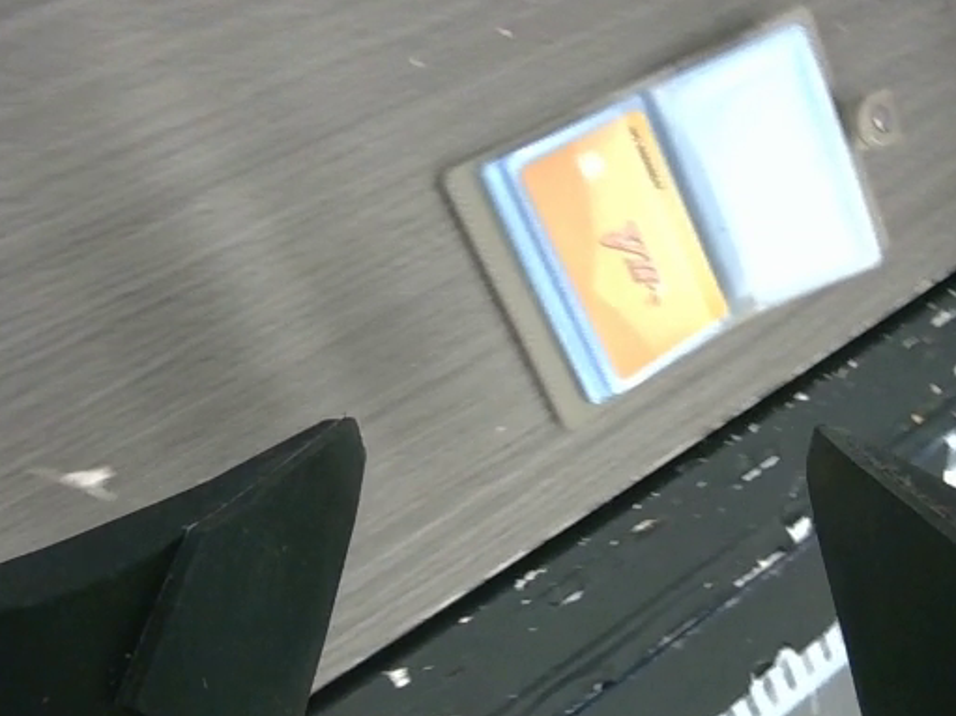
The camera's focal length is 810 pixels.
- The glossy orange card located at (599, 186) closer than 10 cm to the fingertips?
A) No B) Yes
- A
